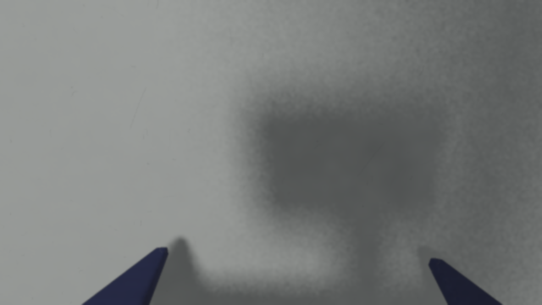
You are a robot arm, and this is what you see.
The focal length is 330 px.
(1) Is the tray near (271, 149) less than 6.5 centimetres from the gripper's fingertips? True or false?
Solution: true
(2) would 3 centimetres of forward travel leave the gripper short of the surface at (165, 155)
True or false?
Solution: false
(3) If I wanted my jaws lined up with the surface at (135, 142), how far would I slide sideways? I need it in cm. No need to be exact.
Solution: left: 5 centimetres
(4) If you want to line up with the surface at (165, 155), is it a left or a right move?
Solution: left
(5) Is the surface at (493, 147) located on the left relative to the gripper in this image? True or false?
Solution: false
